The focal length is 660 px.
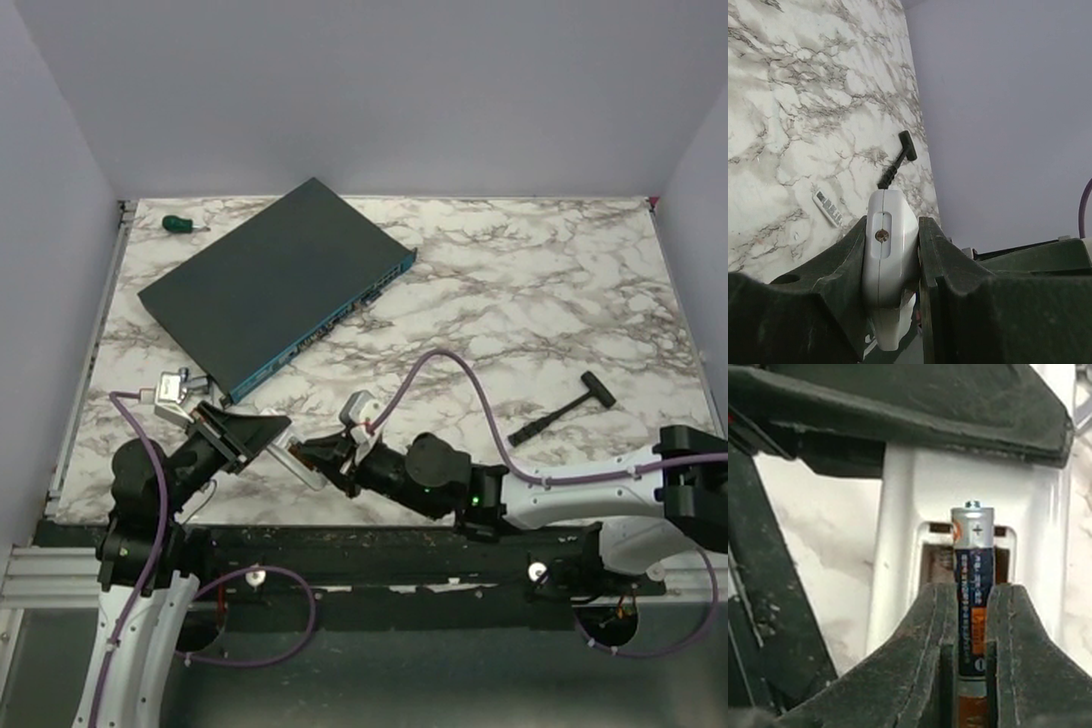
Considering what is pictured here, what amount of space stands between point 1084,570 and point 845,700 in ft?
0.959

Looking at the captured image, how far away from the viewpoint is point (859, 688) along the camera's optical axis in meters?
0.090

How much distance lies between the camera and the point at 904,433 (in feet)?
0.508

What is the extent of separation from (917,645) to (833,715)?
28 millimetres

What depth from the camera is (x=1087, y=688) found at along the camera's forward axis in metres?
0.085

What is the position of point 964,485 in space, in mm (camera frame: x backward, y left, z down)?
(-160, -13, -15)

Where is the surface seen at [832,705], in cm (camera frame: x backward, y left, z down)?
(-8.4, 0.9, 2.0)

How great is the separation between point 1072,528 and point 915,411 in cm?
24.4

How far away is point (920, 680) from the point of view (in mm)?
92

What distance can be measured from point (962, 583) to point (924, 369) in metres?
0.052

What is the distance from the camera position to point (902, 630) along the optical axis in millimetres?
114

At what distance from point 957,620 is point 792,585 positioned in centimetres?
27.7

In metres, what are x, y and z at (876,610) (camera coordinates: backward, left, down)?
(-0.164, 0.008, 0.015)

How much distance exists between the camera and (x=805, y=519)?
421 millimetres

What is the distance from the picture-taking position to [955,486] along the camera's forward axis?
0.527 feet

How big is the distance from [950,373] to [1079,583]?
0.226 metres

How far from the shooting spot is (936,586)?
0.457ft

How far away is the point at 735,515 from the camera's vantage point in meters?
0.443
